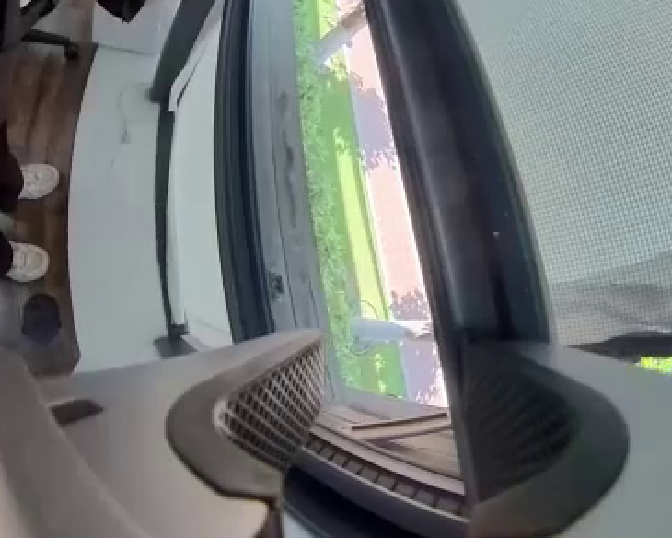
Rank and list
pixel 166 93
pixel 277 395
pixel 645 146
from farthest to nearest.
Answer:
pixel 166 93 > pixel 645 146 > pixel 277 395

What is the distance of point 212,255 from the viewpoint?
66.7 cm

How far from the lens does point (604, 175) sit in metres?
0.195

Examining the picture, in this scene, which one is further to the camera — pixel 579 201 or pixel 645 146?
pixel 579 201

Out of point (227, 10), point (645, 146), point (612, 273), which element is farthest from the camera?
point (227, 10)

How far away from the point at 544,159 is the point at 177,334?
1.115 m

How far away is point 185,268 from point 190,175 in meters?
0.289

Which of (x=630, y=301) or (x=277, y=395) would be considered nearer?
(x=277, y=395)

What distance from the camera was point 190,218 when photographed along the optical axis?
30.59 inches

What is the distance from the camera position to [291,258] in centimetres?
33.9

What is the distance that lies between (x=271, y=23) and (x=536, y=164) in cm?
44.9

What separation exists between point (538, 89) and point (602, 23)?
4.39 inches

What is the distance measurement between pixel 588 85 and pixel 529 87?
7.7 cm

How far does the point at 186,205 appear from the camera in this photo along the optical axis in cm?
79.4

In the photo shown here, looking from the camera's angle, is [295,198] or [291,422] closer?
[291,422]

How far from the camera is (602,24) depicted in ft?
0.427

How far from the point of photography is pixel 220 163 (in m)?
0.282

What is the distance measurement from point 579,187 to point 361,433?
339 millimetres

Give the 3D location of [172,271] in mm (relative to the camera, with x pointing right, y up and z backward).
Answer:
(-566, -29, -941)

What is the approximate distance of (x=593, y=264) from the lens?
230 mm

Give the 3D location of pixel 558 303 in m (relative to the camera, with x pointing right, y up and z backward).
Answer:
(0.252, -0.053, -0.265)

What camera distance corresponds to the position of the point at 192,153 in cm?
73.9

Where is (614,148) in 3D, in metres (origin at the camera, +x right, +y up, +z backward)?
(0.282, 0.108, -0.177)
